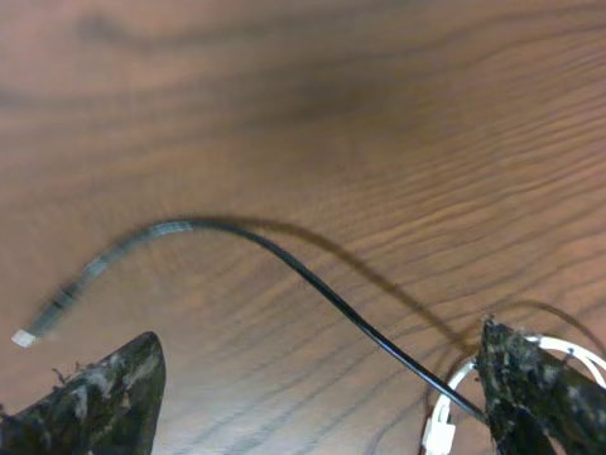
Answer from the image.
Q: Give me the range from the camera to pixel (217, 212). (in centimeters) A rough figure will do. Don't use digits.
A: Twenty-two centimetres.
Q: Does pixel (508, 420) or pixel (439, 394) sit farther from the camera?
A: Pixel (439, 394).
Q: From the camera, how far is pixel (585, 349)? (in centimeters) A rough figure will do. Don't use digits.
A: Twenty-one centimetres.
